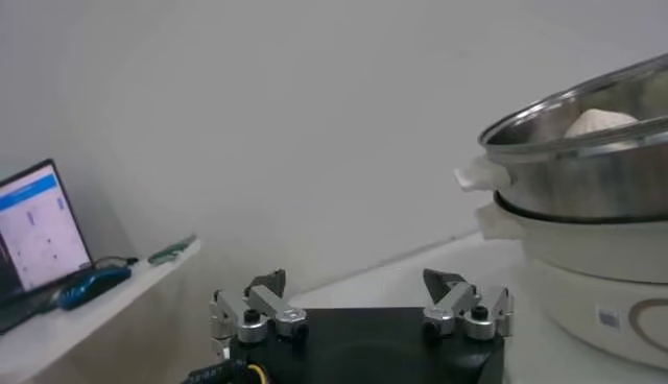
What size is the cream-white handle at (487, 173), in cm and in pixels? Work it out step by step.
True size ≈ 5.6 cm
Endpoints: (455, 175), (507, 172)
Size in the image = √((507 - 455)² + (175 - 172)²) = 52 px
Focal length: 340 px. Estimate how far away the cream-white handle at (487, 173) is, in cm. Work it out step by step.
Depth = focal length × true size / size in the image = 340 × 5.6 / 52 = 36.6 cm
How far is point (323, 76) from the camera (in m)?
0.66
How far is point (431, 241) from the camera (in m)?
0.70
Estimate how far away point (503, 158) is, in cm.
33.3
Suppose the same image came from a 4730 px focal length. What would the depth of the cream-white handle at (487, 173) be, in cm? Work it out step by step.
Depth = focal length × true size / size in the image = 4730 × 5.6 / 52 = 509.4 cm
